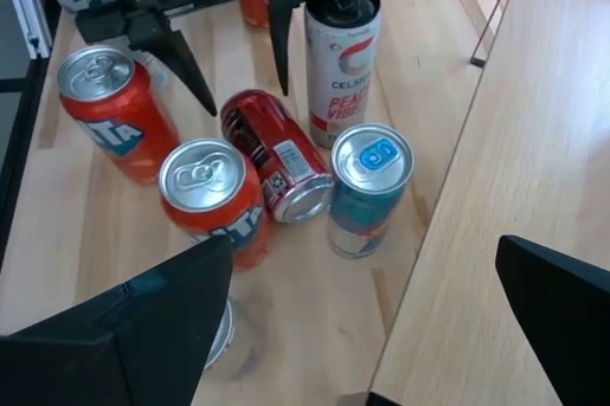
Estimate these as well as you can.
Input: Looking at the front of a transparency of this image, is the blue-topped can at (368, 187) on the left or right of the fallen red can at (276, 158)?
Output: right
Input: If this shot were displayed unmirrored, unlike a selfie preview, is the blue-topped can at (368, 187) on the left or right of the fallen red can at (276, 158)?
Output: right
